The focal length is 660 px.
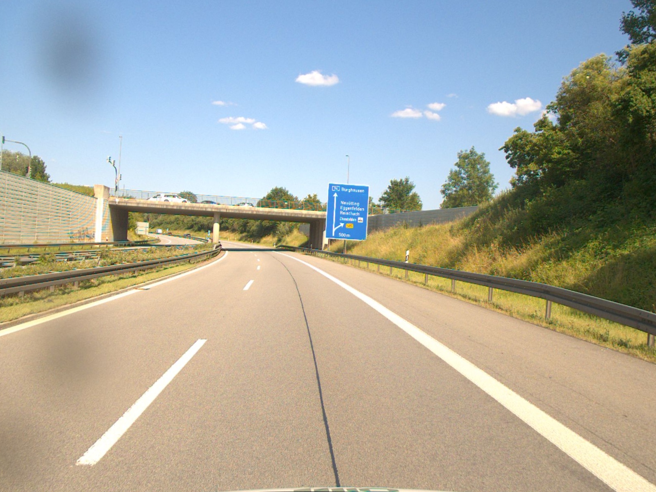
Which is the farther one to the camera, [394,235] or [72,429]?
[394,235]

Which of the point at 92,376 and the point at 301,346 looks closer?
the point at 92,376

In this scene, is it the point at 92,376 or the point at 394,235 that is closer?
the point at 92,376

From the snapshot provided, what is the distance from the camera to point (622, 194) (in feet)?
88.3

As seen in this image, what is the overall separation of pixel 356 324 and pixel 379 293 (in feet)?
25.7

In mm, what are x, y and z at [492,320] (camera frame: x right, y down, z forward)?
(3327, 1428, 13527)

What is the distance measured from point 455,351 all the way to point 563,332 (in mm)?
3164

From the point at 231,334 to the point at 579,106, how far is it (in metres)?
27.4

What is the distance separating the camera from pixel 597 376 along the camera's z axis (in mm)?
7819

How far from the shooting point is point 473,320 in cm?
1353

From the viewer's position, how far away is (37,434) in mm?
5412

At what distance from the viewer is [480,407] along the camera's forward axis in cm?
641

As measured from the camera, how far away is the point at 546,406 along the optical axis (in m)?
6.39

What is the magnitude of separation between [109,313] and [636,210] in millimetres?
17529

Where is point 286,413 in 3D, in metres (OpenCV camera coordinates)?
(-0.38, 1.47, 6.10)

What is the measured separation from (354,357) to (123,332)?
15.1 feet

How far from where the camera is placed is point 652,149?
25.3 m

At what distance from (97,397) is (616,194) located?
2593cm

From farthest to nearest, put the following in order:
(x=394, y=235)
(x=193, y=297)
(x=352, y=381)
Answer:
(x=394, y=235) > (x=193, y=297) > (x=352, y=381)

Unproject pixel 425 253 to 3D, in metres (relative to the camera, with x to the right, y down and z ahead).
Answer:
(6.16, 0.42, 41.96)

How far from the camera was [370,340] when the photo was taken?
10.5 meters

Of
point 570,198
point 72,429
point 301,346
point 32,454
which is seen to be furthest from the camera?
point 570,198

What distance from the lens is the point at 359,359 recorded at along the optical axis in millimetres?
8859
